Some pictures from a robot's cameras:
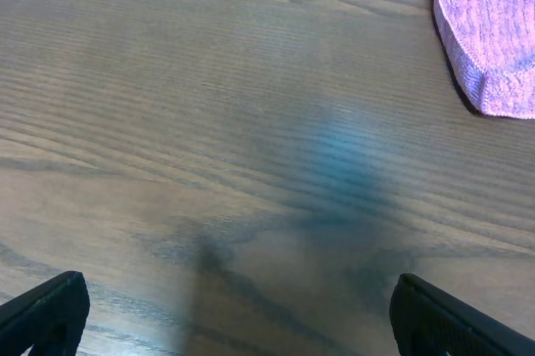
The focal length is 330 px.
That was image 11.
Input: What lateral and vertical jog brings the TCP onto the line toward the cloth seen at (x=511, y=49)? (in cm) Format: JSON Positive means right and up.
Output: {"right_cm": 19.8, "up_cm": 4.8}
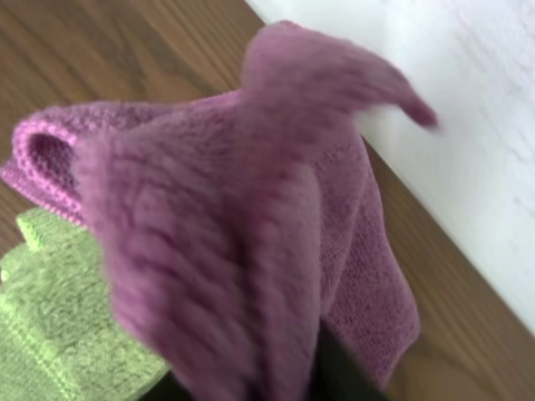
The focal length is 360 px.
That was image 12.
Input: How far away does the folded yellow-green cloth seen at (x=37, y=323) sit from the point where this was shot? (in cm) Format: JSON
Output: {"estimate_cm": 12.9}
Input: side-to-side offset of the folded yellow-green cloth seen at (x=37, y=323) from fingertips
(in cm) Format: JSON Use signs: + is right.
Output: {"right_cm": -8.1}
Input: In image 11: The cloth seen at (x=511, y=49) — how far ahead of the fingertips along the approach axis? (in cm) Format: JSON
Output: {"estimate_cm": 18.2}
